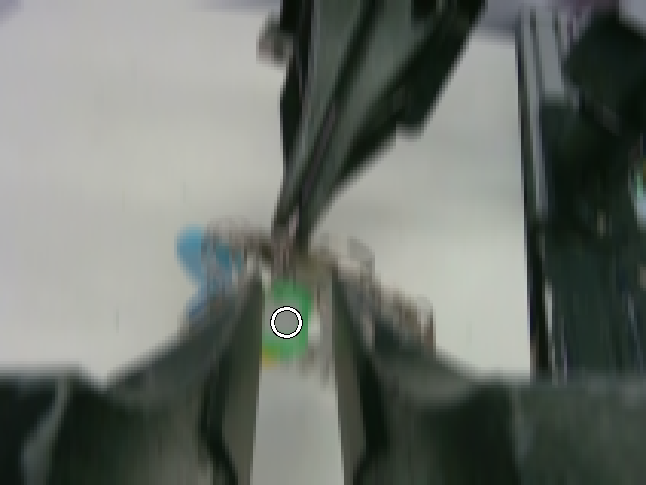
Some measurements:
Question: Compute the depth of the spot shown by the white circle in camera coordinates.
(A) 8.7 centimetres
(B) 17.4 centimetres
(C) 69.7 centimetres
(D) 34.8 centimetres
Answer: B

